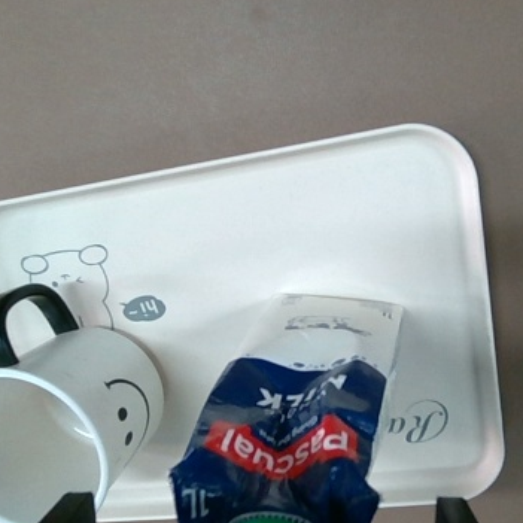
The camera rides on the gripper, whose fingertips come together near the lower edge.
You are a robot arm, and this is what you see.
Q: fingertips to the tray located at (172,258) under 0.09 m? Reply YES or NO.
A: NO.
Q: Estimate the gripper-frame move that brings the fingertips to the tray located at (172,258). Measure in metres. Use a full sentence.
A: In the end effector's own frame, reaching the tray located at (172,258) takes a move of 0.07 m to the left, 0.06 m up and 0.19 m forward.
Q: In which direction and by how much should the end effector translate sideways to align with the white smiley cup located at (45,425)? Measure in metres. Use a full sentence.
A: The lateral move that lines the hand up with the white smiley cup located at (45,425) is 0.15 m to the left.
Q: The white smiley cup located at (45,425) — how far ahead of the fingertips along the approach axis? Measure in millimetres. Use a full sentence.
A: The remaining forward travel before the fingers are even with the white smiley cup located at (45,425) is 195 mm.
